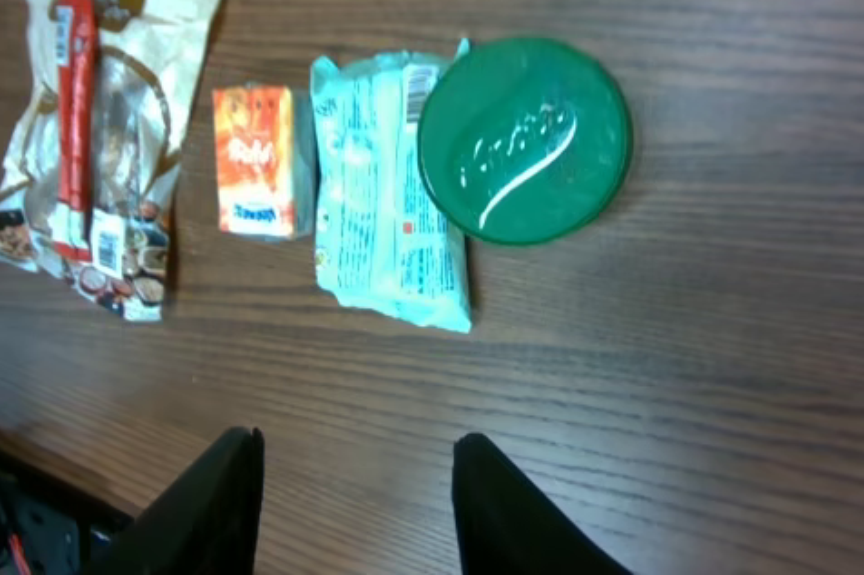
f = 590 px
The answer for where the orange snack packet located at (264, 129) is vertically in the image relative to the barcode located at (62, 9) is down.
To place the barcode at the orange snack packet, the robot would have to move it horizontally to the right in the image.
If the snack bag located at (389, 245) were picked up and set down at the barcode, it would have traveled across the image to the left.
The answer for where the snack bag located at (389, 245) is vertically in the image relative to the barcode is down.
